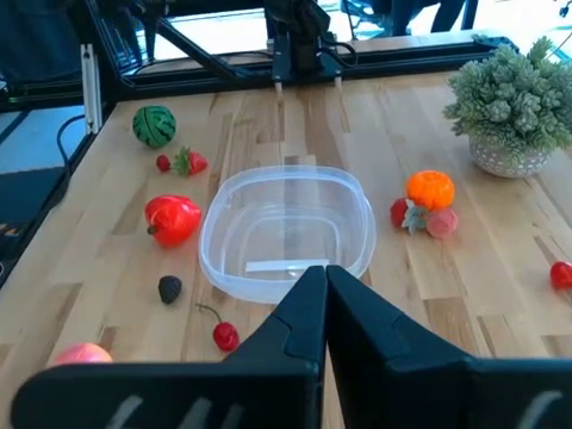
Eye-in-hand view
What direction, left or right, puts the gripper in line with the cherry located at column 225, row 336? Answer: Left
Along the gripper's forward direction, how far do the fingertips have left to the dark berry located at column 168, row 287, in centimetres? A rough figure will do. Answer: 24 centimetres
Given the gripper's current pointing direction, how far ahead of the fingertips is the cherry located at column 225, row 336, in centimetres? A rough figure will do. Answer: 19 centimetres
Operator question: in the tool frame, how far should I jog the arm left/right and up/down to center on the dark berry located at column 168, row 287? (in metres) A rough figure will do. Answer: Left by 0.14 metres and down by 0.15 metres
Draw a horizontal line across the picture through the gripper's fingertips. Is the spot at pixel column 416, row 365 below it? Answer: Yes
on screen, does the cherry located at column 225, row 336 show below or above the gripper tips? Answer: Below
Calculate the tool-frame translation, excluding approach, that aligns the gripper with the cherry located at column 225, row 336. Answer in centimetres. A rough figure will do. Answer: Left by 7 centimetres and down by 17 centimetres
